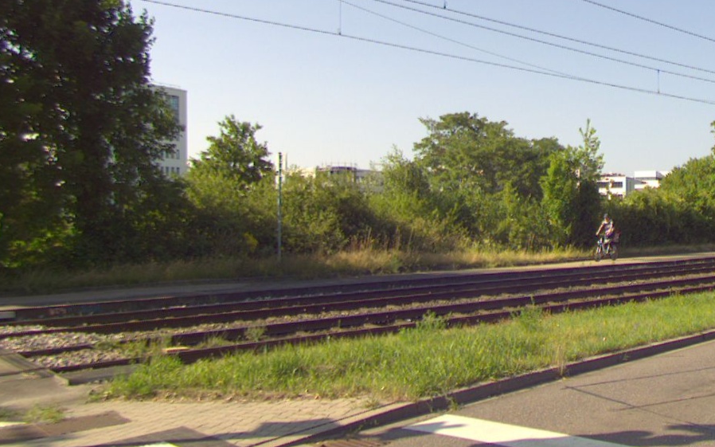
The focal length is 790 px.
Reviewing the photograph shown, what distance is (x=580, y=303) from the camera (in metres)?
14.9

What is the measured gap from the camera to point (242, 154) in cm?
4650

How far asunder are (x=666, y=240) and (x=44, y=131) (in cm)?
2856

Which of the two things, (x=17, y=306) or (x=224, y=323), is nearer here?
(x=224, y=323)

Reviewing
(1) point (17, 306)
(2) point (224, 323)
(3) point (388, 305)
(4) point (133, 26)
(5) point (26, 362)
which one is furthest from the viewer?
(4) point (133, 26)

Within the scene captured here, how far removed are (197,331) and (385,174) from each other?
2043cm

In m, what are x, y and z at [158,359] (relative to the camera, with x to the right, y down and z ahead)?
(-2.38, 1.60, 10.26)

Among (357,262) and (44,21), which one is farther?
(357,262)

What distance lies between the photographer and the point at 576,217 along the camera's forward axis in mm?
33905

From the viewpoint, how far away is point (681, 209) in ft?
126

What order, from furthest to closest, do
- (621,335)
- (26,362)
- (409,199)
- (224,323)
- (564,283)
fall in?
(409,199), (564,283), (224,323), (26,362), (621,335)

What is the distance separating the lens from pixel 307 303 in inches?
684

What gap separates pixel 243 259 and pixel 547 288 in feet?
30.3

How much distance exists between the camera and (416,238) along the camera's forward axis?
2917cm

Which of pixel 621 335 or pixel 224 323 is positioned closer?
pixel 621 335

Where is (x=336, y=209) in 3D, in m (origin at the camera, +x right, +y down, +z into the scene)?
(-0.64, -0.45, 27.62)

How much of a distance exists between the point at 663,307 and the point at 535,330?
3323 millimetres

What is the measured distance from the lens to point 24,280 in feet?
72.1

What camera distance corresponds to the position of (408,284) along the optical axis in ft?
66.3

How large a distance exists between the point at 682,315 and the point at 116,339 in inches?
316

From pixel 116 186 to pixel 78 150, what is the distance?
2215 mm

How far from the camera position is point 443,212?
33248mm

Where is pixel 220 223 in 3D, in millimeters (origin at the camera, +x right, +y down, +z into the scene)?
(-4044, -13, 25158)
